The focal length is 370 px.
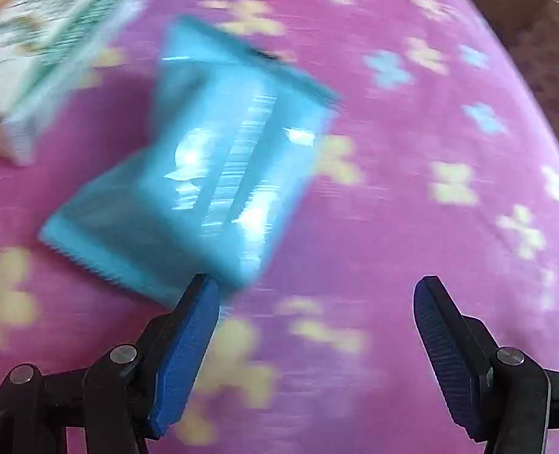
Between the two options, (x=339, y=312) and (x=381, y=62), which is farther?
(x=381, y=62)

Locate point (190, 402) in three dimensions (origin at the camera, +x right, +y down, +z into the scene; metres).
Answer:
(-0.034, 0.065, 0.124)

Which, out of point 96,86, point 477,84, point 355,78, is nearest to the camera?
point 96,86

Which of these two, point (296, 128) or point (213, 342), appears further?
point (296, 128)

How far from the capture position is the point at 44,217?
0.424 ft

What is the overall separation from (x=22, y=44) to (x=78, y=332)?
0.373 feet

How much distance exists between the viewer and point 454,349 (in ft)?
0.269

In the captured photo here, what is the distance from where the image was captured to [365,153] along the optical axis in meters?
0.198

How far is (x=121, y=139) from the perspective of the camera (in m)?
0.153

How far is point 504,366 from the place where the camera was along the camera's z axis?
0.069 meters

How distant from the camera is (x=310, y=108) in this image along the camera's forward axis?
0.558ft

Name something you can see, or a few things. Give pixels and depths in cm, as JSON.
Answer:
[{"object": "blue snack wrapper", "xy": [200, 168], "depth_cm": 13.2}, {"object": "green-and-white carton", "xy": [43, 53], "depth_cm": 11.3}]

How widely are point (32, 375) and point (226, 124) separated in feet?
0.368

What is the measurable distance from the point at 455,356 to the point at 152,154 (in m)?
0.114

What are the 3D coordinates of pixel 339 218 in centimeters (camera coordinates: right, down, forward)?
(2.9, -0.4, 17.5)

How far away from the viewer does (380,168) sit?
0.197m

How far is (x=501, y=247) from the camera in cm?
20.8

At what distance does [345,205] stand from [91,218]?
0.115 metres
